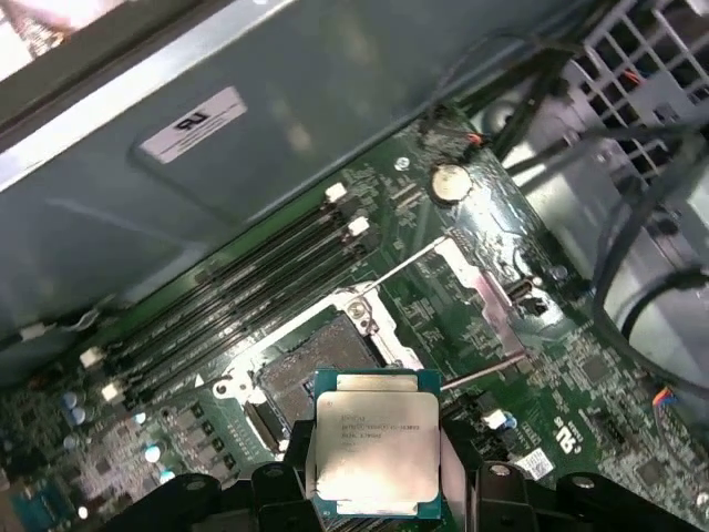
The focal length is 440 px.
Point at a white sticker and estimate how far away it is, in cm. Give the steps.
Position in the image: (225, 105)
Edge pixels: (152, 155), (239, 97)
Apparent span = √((239 - 152)² + (155 - 97)²) = 105 px
True span ≈ 3.1 cm
Distance from the camera = focal length · true span / apparent span = 440 · 3.1 / 105 = 13.0 cm
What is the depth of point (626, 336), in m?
0.230
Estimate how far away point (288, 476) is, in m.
0.110
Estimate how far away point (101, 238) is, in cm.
15.5
